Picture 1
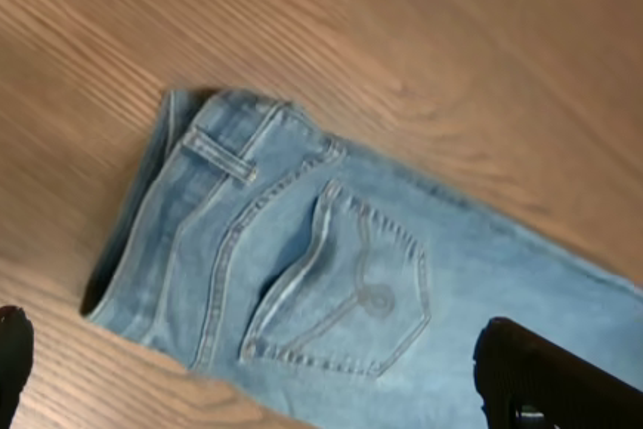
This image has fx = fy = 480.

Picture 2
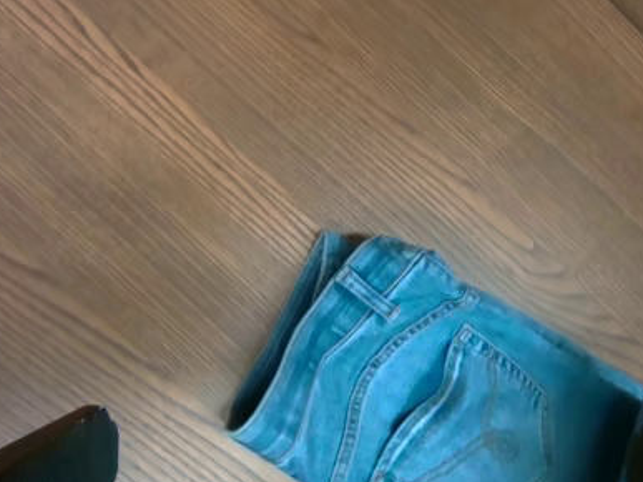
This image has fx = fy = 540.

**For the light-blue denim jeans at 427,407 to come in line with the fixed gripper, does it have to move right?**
no

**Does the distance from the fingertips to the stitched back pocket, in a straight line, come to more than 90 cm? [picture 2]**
no

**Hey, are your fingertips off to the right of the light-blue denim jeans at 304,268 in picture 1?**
no

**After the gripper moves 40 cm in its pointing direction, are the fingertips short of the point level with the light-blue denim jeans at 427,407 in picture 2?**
no

